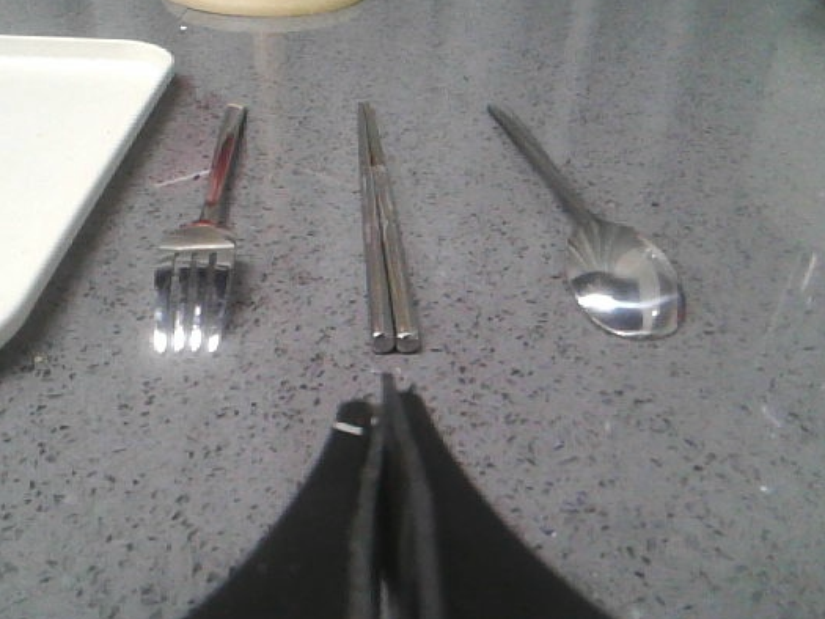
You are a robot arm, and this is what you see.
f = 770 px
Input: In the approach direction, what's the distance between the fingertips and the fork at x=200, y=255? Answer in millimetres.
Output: Around 129mm.
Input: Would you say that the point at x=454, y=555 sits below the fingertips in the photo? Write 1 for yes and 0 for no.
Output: 1.
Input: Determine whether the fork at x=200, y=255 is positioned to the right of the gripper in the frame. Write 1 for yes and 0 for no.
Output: 0
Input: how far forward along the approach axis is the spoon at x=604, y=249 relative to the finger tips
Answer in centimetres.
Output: Around 16.1cm.
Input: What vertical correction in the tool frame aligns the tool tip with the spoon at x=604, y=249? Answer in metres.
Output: Down 0.027m.
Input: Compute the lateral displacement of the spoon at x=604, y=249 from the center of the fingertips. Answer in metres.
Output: Right 0.079m.
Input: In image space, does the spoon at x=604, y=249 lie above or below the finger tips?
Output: Above.
